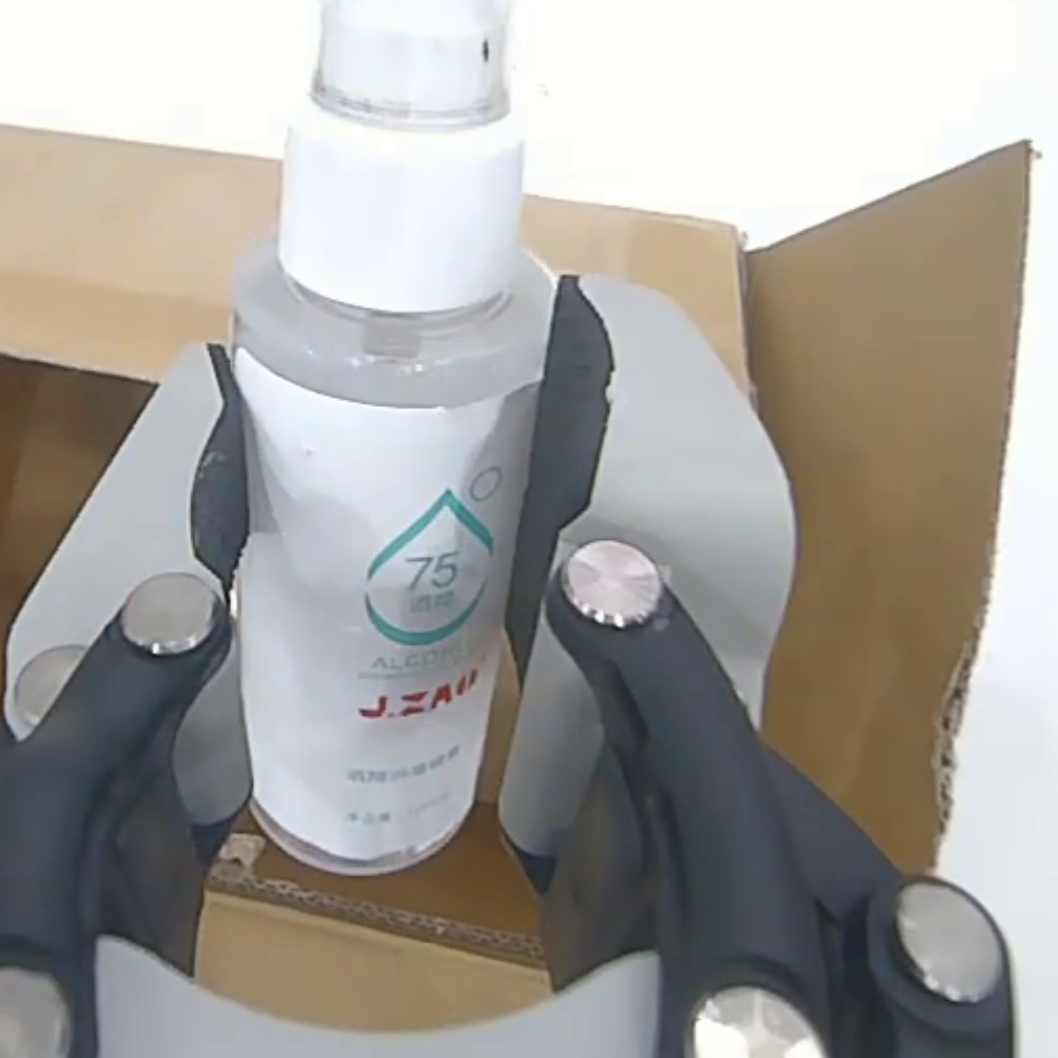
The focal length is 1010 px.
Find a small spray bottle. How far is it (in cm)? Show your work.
Position in the image: (397, 311)
Endpoints: (234, 323), (543, 355)
Size in pixels = sqrt((543 - 234)^2 + (355 - 323)^2) = 311 px
Actual size: about 3.5 cm
Distance from the camera = focal length * actual size / size in pixels = 1010 * 3.5 / 311 = 11.4 cm
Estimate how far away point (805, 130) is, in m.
0.49
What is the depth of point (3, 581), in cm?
49.6
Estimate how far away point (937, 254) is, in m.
0.24
